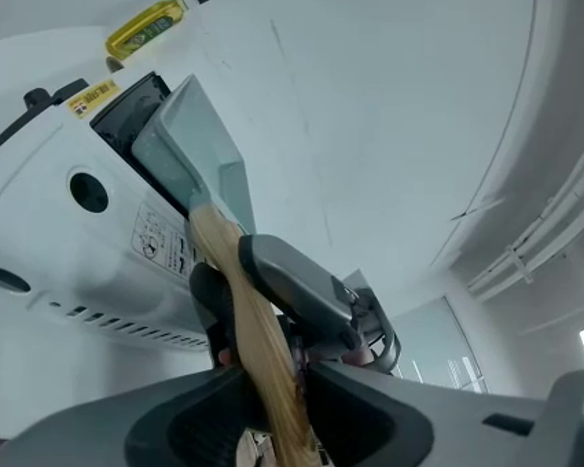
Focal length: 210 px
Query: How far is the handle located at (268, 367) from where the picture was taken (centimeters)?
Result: 7.9 centimeters
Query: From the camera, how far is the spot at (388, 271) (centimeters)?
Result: 167.8 centimeters
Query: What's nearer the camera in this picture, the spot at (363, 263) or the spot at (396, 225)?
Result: the spot at (396, 225)
